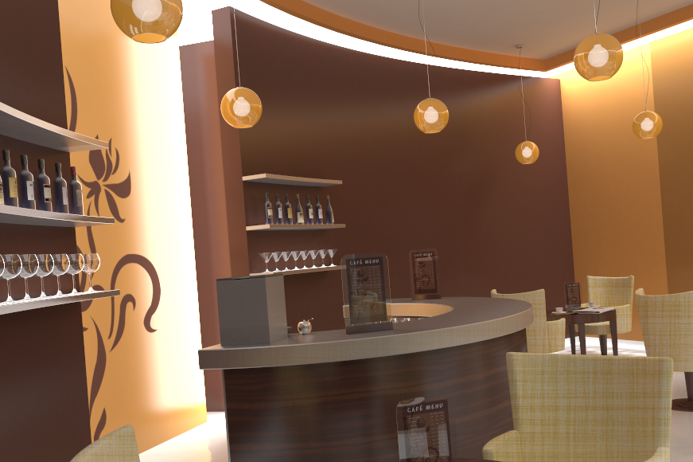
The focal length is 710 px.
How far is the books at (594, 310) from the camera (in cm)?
780.1
